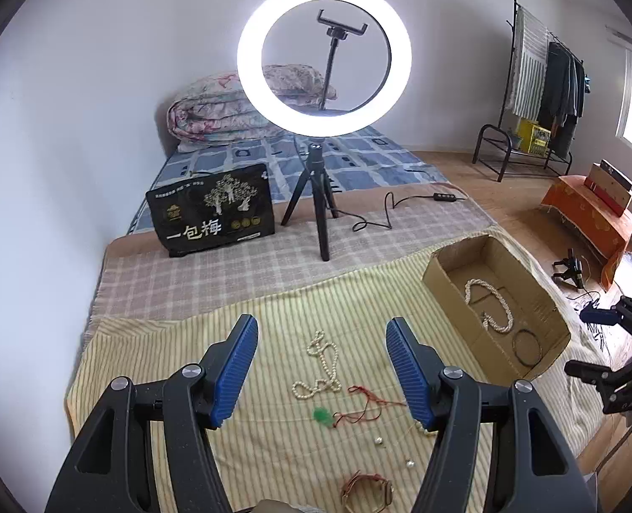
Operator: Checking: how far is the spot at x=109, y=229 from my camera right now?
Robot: 47.8 cm.
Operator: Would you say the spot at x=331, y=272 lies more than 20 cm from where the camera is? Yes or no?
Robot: Yes.
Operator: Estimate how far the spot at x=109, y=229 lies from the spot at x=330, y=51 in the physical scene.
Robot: 60.0 cm.
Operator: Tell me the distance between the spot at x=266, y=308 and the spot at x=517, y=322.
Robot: 42.4 cm.
